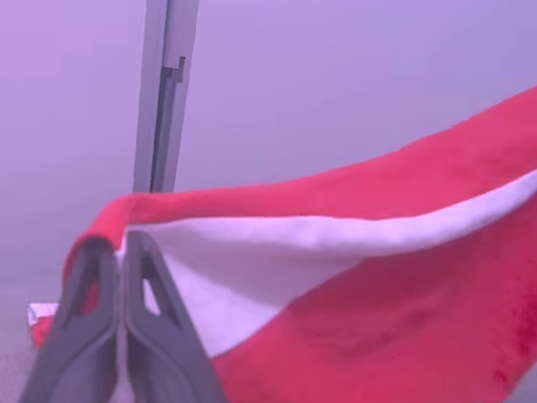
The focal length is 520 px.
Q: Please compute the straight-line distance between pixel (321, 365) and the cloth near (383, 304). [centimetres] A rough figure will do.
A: roughly 3 cm
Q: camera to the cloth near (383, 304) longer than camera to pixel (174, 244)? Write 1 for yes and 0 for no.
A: 1
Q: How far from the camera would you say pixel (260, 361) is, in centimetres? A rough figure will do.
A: roughly 15 cm
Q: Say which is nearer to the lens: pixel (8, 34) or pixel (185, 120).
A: pixel (8, 34)
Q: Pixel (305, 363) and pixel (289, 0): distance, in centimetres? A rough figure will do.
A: roughly 64 cm
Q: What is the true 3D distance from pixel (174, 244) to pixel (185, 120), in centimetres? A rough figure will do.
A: roughly 61 cm
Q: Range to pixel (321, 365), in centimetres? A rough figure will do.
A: roughly 17 cm
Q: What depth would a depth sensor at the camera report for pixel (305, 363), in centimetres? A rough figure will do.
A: roughly 17 cm
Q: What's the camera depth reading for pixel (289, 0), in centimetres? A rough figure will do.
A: roughly 72 cm
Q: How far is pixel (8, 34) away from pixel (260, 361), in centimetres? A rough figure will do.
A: roughly 50 cm
